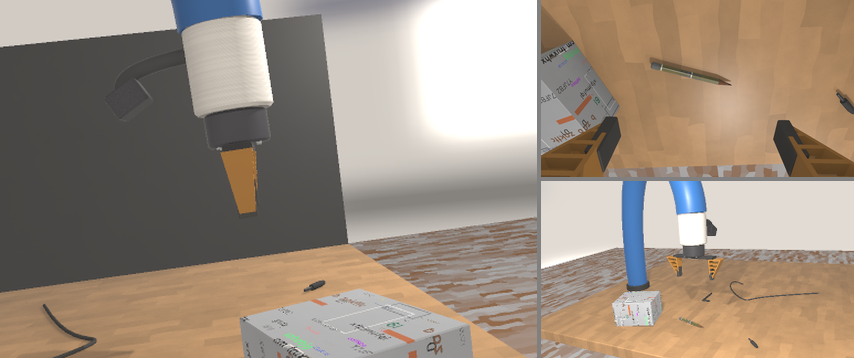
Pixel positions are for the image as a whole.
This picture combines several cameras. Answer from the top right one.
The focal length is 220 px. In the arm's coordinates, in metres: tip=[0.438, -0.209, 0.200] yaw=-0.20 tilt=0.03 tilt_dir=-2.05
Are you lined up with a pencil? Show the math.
Pencil: at (687, 74)
Spot straight below the gripper: (700, 52)
Error right in the picture ≈ -0.013 m
Error up in the picture ≈ -0.023 m
Picture right, in the arm's axes = (cos(yaw), sin(yaw)) = (cos(-0.20), sin(-0.20)) = (0.980, -0.199)
Picture up, in the arm's axes = (-sin(yaw), cos(yaw)) = (0.199, 0.980)
Move = error right * picture right + error up * picture up = -0.013 * (0.980, -0.199) + (-0.023) * (0.199, 0.980) = (-0.017, -0.020) m
New position = tip + move = (0.438, -0.209) + (-0.017, -0.020) = (0.421, -0.229) m
Length of the move = sqrt((-0.017)^2 + (-0.020)^2) = 0.026 m
Lined up (within 0.02 m)? 0.026 >= 0.02, so no
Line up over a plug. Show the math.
Plug: at (845, 103)
Spot straight below the gripper: (700, 52)
Error right in the picture ≈ 0.174 m
Error up in the picture ≈ -0.058 m
Picture right, in the arm's axes = (cos(yaw), sin(yaw)) = (cos(-0.20), sin(-0.20)) = (0.980, -0.199)
Picture up, in the arm's axes = (-sin(yaw), cos(yaw)) = (0.199, 0.980)
Move = error right * picture right + error up * picture up = 0.174 * (0.980, -0.199) + (-0.058) * (0.199, 0.980) = (0.159, -0.091) m
New position = tip + move = (0.438, -0.209) + (0.159, -0.091) = (0.597, -0.300) m
Length of the move = sqrt(0.159^2 + (-0.091)^2) = 0.183 m
Lined up to begin with (within 0.02 m)? 0.183 >= 0.02, so no
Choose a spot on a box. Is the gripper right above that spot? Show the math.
Box: at (570, 96)
Spot straight below the gripper: (700, 52)
Error right in the picture ≈ -0.119 m
Error up in the picture ≈ -0.026 m
Picture right, in the arm's axes = (cos(yaw), sin(yaw)) = (cos(-0.20), sin(-0.20)) = (0.980, -0.199)
Picture up, in the arm's axes = (-sin(yaw), cos(yaw)) = (0.199, 0.980)
Move = error right * picture right + error up * picture up = -0.119 * (0.980, -0.199) + (-0.026) * (0.199, 0.980) = (-0.122, -0.002) m
New position = tip + move = (0.438, -0.209) + (-0.122, -0.002) = (0.316, -0.211) m
Length of the move = sqrt((-0.122)^2 + (-0.002)^2) = 0.122 m
Lined up (within 0.02 m)? 0.122 >= 0.02, so no
